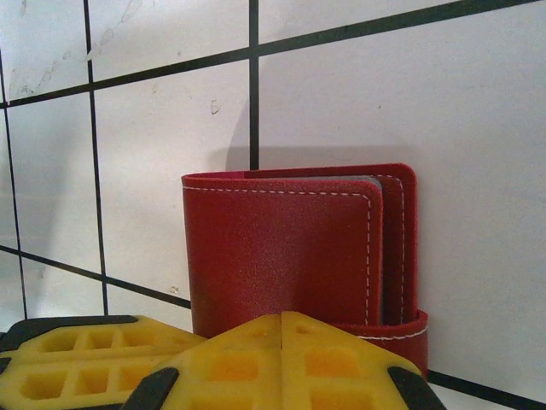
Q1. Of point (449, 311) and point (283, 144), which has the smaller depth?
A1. point (449, 311)

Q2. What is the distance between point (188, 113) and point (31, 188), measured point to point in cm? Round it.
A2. 14

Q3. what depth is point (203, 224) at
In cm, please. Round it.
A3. 11

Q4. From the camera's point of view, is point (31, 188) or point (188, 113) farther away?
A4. point (31, 188)

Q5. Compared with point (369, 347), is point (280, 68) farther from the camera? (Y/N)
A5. Y

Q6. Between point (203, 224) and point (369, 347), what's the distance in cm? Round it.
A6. 6

